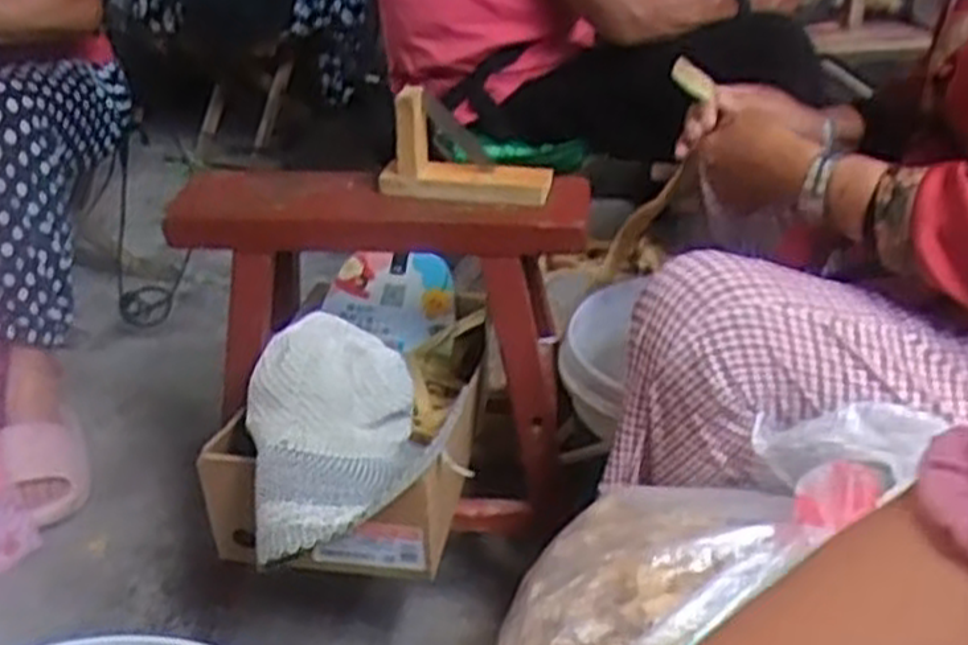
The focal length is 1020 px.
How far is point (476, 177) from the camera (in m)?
0.93
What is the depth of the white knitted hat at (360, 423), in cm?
85.9
